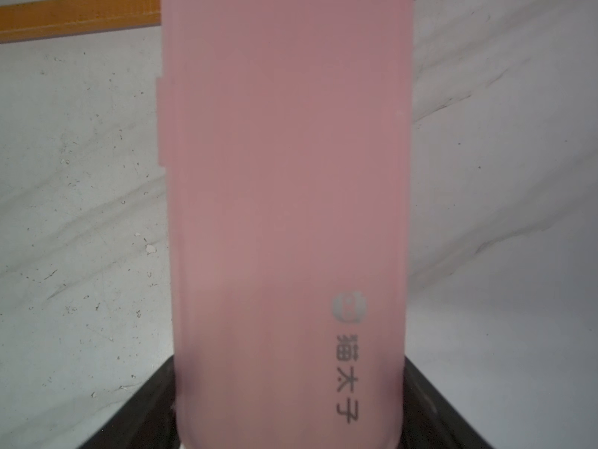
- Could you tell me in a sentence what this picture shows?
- A smooth pink object with silvery-grey Chinese lettering is held between two dark gripper fingers in front of a pale, marble-patterned surface.
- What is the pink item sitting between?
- Two dark gripper fingers
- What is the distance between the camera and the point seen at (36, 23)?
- 7 in
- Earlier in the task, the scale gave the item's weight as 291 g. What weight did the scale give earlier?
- 291 g
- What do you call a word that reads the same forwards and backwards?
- It is called a palindrome.
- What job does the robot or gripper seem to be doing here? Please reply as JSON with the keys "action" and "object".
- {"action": "gripping", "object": "pink item with Chinese lettering"}
